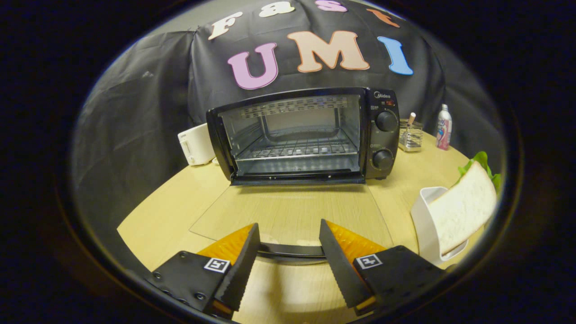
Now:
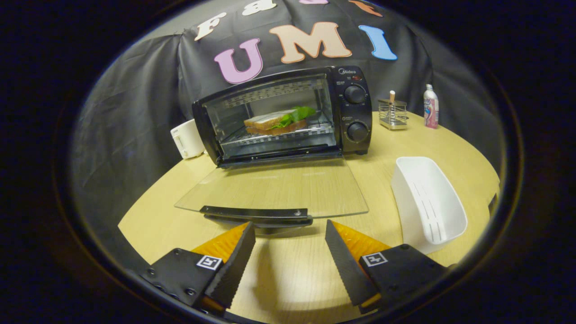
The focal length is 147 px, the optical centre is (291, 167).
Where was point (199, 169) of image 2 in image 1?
[207, 180]
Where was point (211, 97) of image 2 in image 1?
[228, 107]
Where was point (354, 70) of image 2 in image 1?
[388, 94]
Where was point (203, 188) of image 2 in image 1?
[215, 205]
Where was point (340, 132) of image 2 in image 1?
[366, 159]
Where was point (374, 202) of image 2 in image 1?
[393, 232]
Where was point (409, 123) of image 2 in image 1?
[423, 145]
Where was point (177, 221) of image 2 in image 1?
[186, 240]
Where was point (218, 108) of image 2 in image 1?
[233, 118]
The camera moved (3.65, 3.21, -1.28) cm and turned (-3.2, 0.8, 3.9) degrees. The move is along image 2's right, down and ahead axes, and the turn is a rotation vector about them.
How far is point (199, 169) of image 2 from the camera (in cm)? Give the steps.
Same point in image 1: (207, 180)
Lens distortion: too large to triangulate
Depth by eye ≈ 39.2 cm
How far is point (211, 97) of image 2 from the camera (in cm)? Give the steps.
Same point in image 1: (228, 107)
Lens distortion: too large to triangulate
Depth by eye ≈ 23.0 cm
